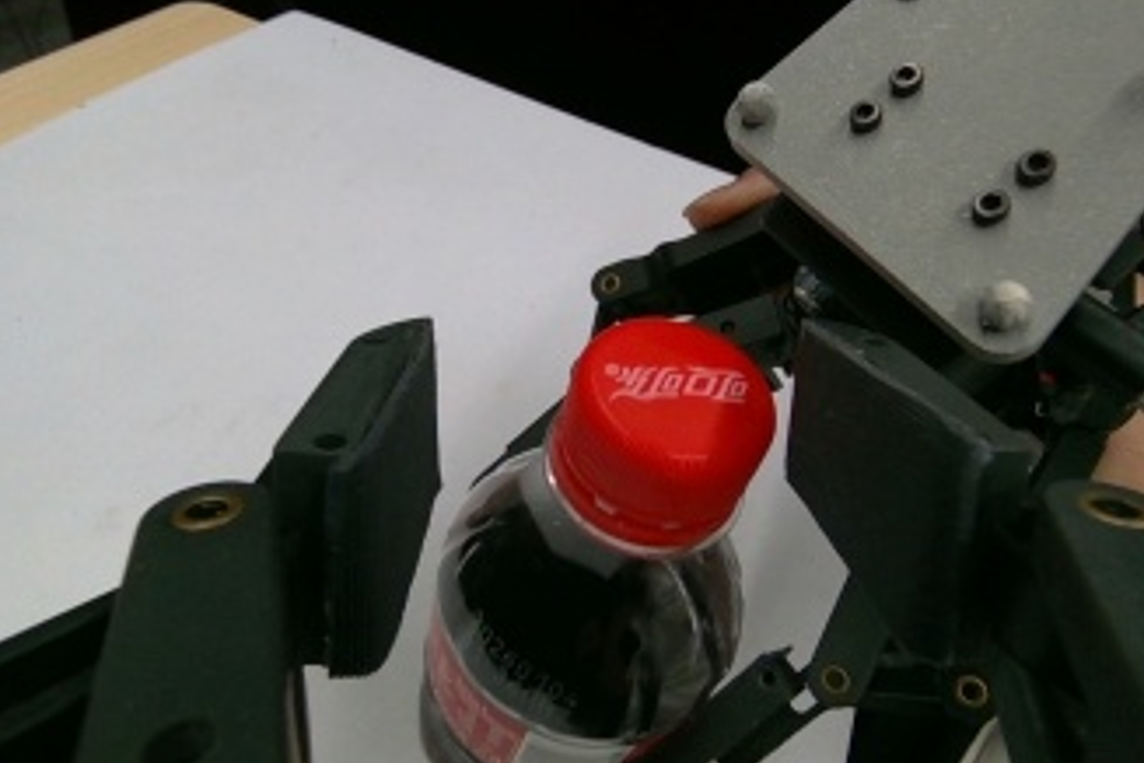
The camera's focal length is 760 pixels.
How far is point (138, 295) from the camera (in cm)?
35.4
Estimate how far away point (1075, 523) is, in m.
0.07
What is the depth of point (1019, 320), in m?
0.10
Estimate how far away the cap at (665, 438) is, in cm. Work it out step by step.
Physical span ≈ 3.0 cm
Opposite edges: (569, 390), (750, 481)
Span in the image = √((750 − 569)² + (481 − 390)²) = 203 px
Distance from the camera = focal length × physical span / span in the image = 760 × 3.0 / 203 = 11.2 cm
